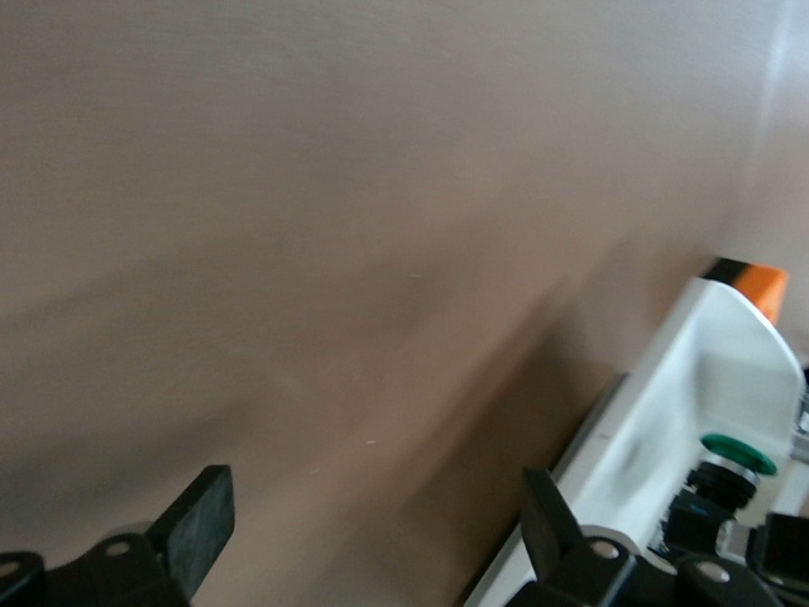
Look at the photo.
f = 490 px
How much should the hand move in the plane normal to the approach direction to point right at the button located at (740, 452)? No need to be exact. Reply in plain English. Aligning the claw with the button located at (740, 452) in the gripper's frame takes 28 centimetres to the right and 7 centimetres down.
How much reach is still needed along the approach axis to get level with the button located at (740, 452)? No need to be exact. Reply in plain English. Measured along the approach axis, the fingertips are short of the button located at (740, 452) by 23 centimetres.
